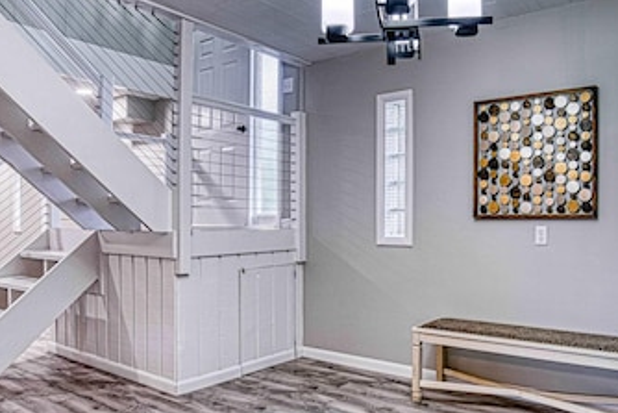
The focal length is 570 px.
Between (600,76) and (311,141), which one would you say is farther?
(311,141)

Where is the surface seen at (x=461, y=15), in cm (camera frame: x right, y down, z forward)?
(58, -71, 213)

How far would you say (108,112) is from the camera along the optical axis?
14.8ft

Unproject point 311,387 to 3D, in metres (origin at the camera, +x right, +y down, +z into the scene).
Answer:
(0.03, 1.29, 4.01)

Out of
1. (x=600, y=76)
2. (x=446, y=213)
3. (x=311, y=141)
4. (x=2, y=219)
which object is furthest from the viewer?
(x=2, y=219)

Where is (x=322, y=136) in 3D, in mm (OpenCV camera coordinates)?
(136, -573, 4756)

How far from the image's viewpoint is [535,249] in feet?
11.5

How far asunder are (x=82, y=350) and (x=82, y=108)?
7.65 ft

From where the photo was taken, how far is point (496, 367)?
365 cm

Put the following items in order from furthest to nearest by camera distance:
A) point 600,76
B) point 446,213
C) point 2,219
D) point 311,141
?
point 2,219 > point 311,141 > point 446,213 > point 600,76

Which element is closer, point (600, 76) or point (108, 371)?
point (600, 76)

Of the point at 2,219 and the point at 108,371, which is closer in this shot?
the point at 108,371

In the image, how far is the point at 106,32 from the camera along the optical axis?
18.5 feet

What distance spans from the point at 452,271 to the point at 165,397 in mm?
2130

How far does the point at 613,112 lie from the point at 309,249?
8.44ft

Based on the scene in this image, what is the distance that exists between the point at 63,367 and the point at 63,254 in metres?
0.90

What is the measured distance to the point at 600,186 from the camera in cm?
327

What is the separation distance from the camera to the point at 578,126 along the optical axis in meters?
3.34

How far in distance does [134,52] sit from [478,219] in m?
3.83

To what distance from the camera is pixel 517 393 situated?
3236mm

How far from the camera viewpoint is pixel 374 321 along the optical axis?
4.36 m

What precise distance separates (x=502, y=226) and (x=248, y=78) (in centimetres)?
278

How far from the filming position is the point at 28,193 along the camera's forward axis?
8970mm
